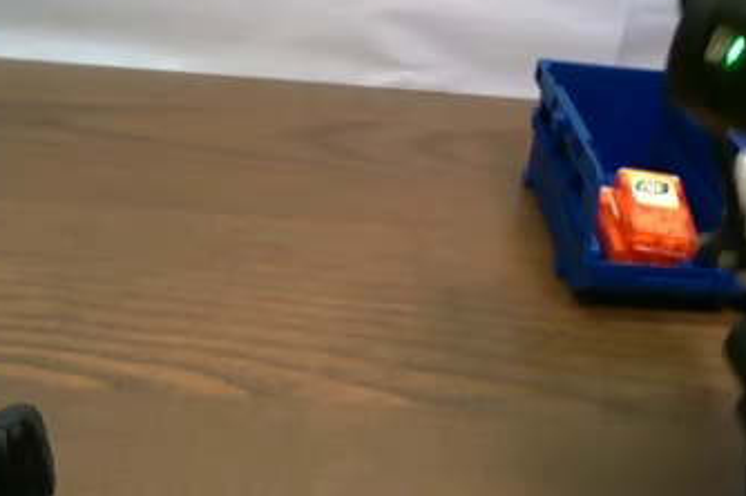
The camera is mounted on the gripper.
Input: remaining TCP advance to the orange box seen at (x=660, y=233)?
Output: Roughly 273 mm.
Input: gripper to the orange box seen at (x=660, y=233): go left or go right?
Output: The orange box seen at (x=660, y=233)? right.
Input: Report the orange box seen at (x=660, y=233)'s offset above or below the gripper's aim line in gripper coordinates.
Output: The gripper should go 119 mm down.
